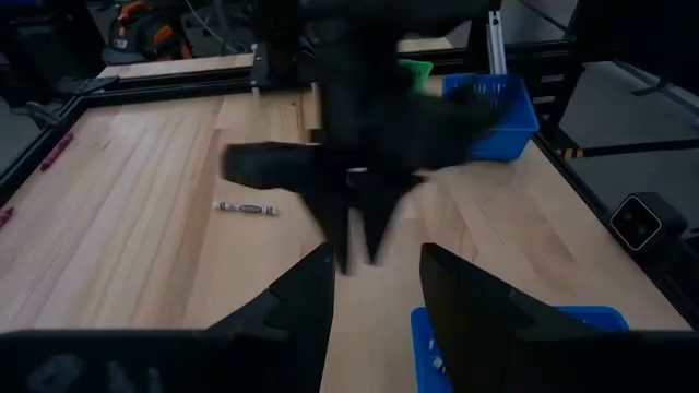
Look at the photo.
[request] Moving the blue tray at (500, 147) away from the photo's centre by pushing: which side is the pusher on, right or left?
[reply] left
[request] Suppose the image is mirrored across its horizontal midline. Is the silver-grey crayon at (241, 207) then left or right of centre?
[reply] left
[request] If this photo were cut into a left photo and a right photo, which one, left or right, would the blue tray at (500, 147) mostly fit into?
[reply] right
